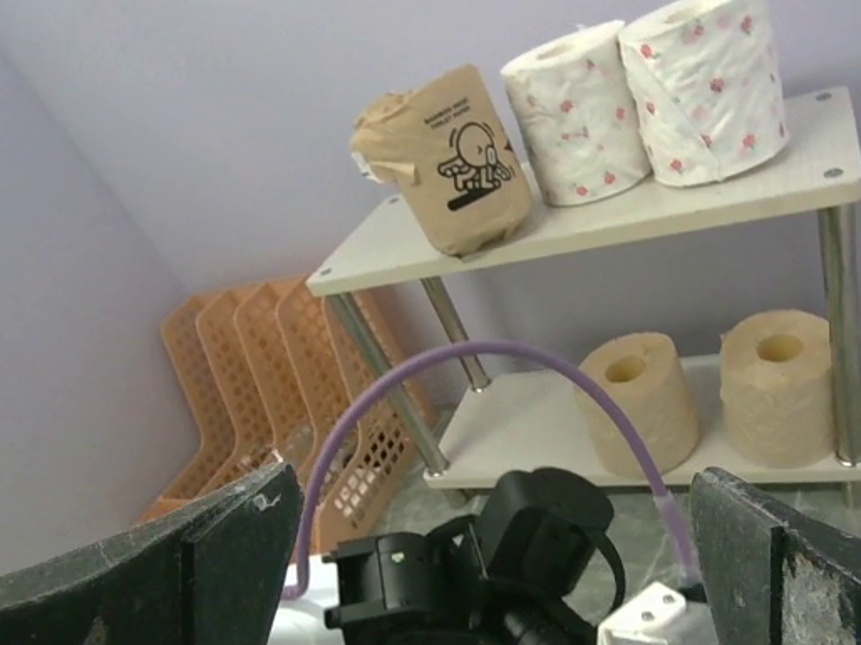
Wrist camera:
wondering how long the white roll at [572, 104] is 13.9 cm
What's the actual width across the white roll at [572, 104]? 9.2 cm
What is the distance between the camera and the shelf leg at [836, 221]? 46.8 cm
